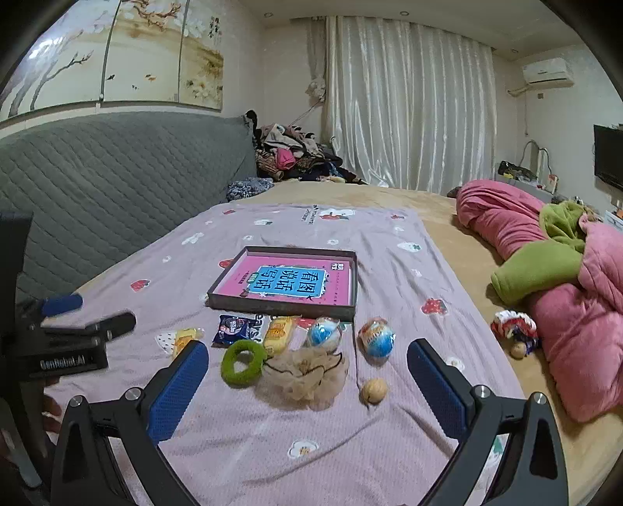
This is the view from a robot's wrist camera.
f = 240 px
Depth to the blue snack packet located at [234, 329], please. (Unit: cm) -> 38.4
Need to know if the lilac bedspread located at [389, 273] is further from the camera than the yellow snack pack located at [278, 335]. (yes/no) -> Yes.
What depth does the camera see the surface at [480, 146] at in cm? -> 211.6
